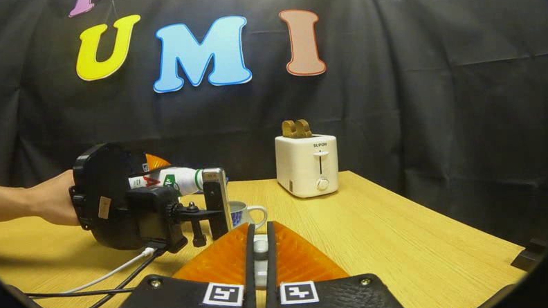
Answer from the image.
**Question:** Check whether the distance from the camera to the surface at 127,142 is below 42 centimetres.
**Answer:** No

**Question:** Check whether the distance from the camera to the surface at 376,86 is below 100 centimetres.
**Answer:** Yes

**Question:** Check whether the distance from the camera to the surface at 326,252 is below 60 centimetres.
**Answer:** Yes

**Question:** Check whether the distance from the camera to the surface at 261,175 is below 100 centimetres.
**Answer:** Yes

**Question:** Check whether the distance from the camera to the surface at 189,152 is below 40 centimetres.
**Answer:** No

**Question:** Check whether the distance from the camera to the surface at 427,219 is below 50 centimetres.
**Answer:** Yes

